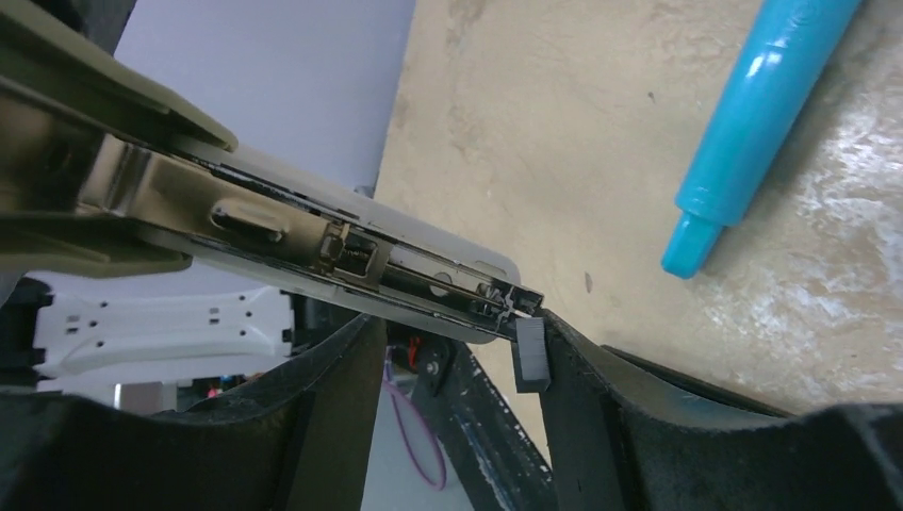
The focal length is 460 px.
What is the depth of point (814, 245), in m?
0.204
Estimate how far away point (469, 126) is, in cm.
46.5
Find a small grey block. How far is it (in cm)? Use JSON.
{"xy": [529, 353], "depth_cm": 12.1}
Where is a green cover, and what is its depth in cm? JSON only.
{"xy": [107, 101], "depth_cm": 7.8}
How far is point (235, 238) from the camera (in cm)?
9.5
